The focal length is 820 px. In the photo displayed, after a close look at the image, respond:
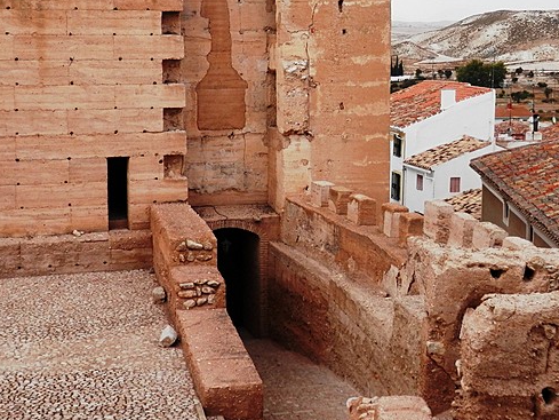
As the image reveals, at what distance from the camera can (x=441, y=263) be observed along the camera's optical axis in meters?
6.54

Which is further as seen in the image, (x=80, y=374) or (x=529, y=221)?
(x=529, y=221)

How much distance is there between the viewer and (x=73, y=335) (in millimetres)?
9984

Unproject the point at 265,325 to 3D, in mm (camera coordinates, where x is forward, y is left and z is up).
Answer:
(14981, 252, -2082)

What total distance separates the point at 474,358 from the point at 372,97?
31.9ft

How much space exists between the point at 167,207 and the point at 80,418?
5624mm

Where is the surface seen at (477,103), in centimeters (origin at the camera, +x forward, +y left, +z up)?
(3030, -728, 393)

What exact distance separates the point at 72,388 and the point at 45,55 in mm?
6059

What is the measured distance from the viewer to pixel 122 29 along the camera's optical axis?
12.9 meters

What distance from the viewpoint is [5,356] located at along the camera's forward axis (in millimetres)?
9321

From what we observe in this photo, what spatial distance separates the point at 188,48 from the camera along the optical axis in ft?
47.3

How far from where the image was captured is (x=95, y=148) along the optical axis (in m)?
13.1

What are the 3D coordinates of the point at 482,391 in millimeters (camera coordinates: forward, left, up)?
(5563, -1347, -1201)

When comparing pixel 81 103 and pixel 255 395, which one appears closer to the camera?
pixel 255 395

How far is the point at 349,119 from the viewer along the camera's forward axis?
14.8 m

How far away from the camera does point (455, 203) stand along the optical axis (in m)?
23.5

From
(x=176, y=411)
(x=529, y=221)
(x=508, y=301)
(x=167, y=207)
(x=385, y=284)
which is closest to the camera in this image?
(x=508, y=301)

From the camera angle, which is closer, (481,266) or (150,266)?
(481,266)

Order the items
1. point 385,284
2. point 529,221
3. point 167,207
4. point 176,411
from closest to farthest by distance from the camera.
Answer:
point 176,411 < point 385,284 < point 167,207 < point 529,221

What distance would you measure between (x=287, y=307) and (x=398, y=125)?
18.2 meters

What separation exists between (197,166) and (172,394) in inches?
278

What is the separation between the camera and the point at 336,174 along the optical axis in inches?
587

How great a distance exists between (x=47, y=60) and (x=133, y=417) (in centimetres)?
671
